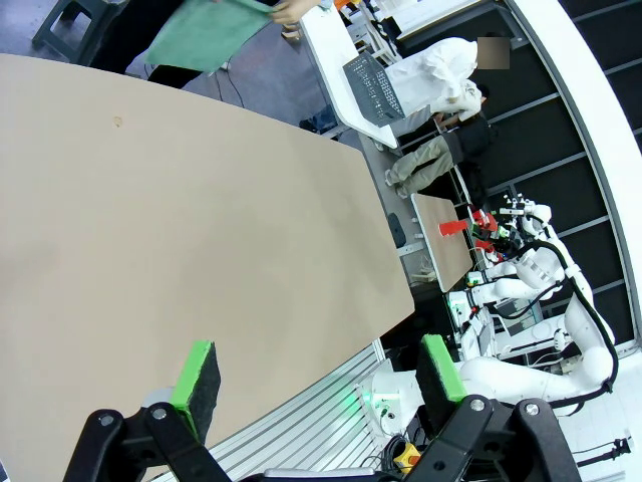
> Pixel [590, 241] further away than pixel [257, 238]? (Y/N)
Y
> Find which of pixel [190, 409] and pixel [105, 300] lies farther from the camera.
Pixel [105, 300]
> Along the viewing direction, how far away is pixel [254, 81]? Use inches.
Approx. 97.0 inches
